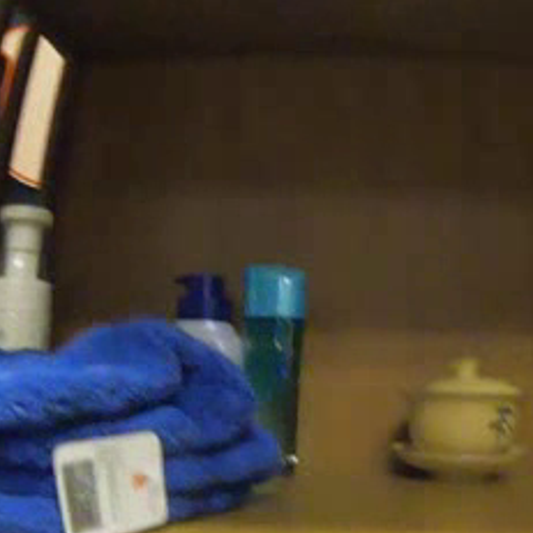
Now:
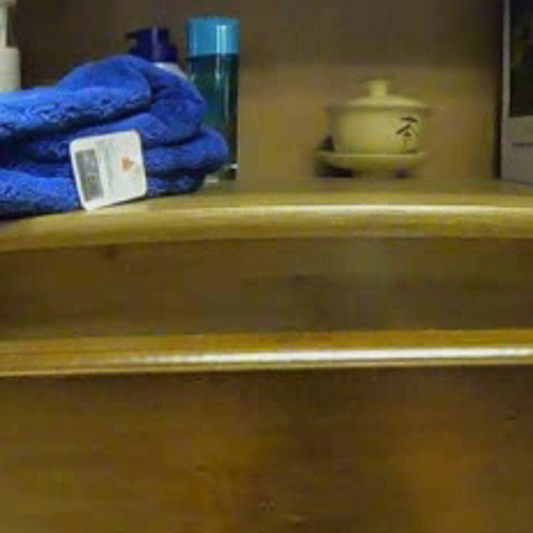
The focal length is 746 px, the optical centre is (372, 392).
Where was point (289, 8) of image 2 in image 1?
[365, 255]
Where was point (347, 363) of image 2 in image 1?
moved
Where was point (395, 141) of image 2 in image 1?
[486, 439]
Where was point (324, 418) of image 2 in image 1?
moved
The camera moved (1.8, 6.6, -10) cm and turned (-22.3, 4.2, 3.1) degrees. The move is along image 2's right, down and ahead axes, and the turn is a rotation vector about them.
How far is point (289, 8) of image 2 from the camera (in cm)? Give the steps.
Same point in image 1: (365, 255)
Lens distortion: too large to triangulate
Estimated depth ≈ 63.3 cm
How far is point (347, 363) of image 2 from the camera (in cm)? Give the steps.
Same point in image 1: it moved, so can't triangulate
Estimated depth ≈ 12.4 cm
